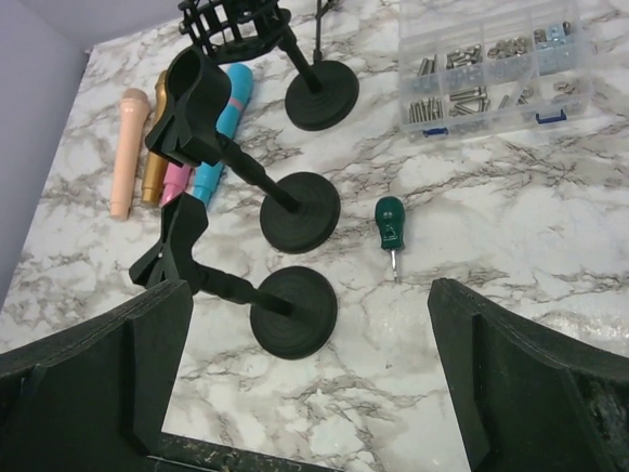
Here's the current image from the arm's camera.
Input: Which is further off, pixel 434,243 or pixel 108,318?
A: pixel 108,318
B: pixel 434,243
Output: B
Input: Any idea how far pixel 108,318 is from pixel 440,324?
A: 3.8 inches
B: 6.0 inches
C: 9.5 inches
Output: A
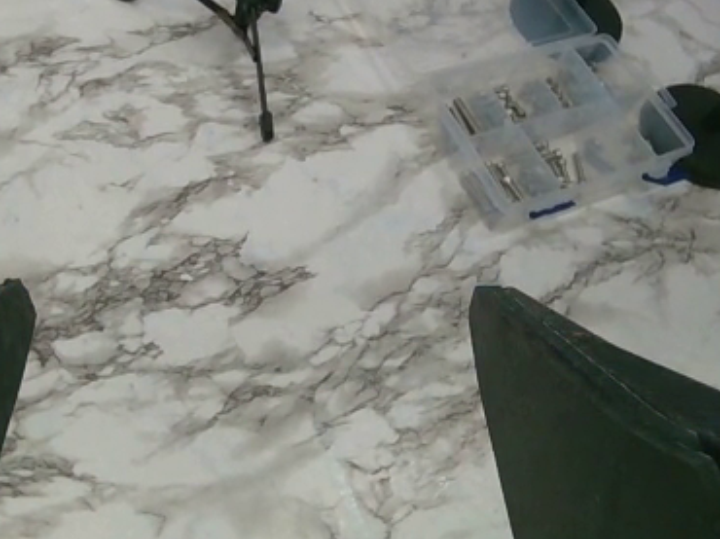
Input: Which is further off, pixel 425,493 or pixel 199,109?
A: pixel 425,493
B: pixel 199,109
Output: B
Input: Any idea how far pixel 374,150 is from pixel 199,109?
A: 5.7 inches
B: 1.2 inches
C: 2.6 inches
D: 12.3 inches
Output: A
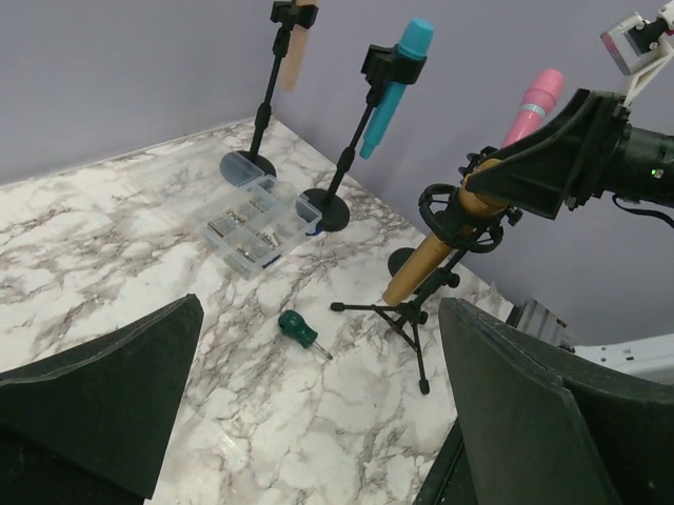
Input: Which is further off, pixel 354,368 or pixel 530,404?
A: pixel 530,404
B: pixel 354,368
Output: B
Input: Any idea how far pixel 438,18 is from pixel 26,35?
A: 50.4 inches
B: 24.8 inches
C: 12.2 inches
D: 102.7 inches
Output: B
